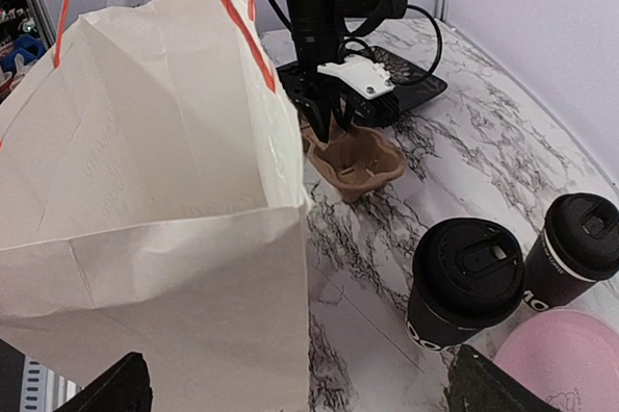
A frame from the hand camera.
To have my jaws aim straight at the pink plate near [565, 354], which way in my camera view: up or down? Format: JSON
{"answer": "down"}

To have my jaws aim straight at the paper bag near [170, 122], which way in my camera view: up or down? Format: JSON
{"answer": "up"}

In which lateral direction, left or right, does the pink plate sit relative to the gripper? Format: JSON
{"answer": "right"}

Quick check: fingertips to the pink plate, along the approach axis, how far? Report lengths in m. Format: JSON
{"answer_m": 0.105}

